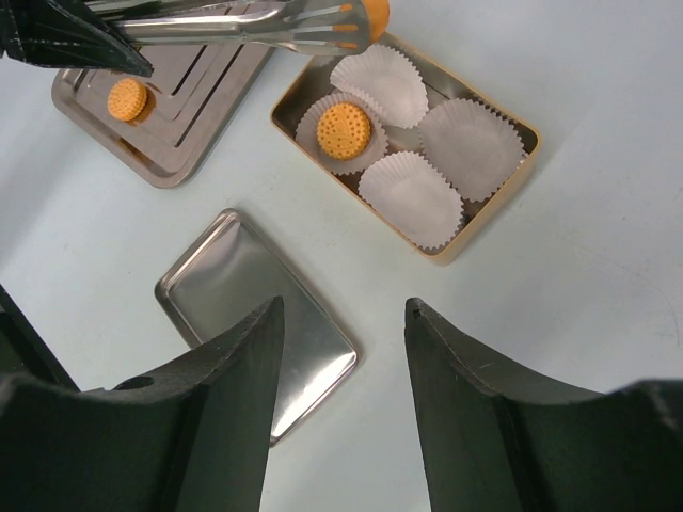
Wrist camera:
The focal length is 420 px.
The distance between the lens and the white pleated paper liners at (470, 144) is 32.9 cm.
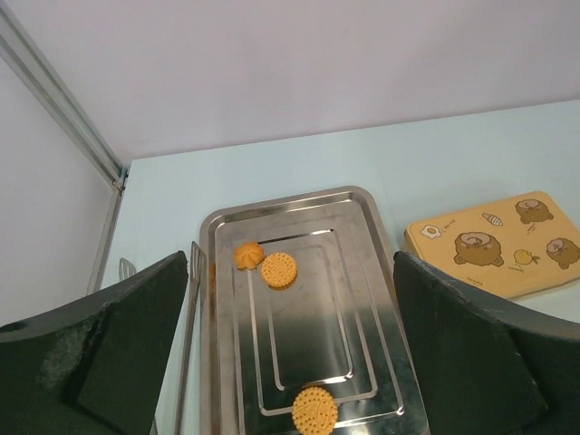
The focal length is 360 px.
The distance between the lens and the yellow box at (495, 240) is 41.0 cm.
